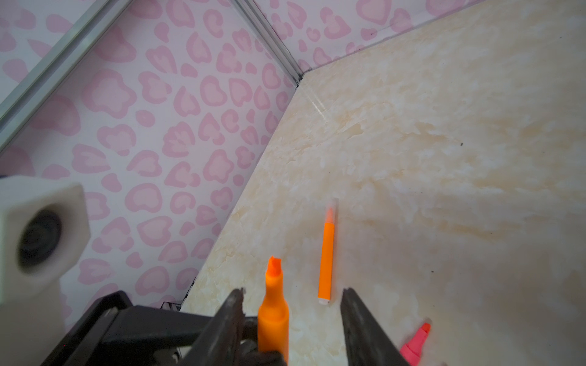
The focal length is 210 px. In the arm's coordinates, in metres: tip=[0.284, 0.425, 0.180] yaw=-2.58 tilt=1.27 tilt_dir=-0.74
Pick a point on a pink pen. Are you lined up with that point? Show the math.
Pink pen: at (415, 344)
Spot straight below the gripper: (289, 301)
Error right in the image: about 0.008 m
Error up in the image: about -0.008 m
Image right, in the arm's axes = (cos(yaw), sin(yaw)) = (cos(-2.58), sin(-2.58)) = (-0.846, -0.533)
Image up, in the arm's axes = (-sin(yaw), cos(yaw)) = (0.533, -0.846)
Move = error right * image right + error up * image up = 0.008 * (-0.846, -0.533) + (-0.008) * (0.533, -0.846) = (-0.011, 0.003) m
Target = tip + move = (0.284, 0.425) + (-0.011, 0.003) = (0.273, 0.428) m
Length of the move = sqrt((-0.011)^2 + 0.003^2) = 0.011 m
Lined up (within 0.02 m)? 0.011 < 0.02, so yes
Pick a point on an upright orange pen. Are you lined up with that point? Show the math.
Upright orange pen: at (273, 313)
Spot straight below the gripper: (289, 301)
Error right in the image: about -0.005 m
Error up in the image: about -0.005 m
Image right, in the arm's axes = (cos(yaw), sin(yaw)) = (cos(-2.58), sin(-2.58)) = (-0.846, -0.533)
Image up, in the arm's axes = (-sin(yaw), cos(yaw)) = (0.533, -0.846)
Move = error right * image right + error up * image up = -0.005 * (-0.846, -0.533) + (-0.005) * (0.533, -0.846) = (0.002, 0.007) m
Target = tip + move = (0.284, 0.425) + (0.002, 0.007) = (0.286, 0.432) m
Length of the move = sqrt(0.002^2 + 0.007^2) = 0.007 m
Lined up (within 0.02 m)? 0.007 < 0.02, so yes
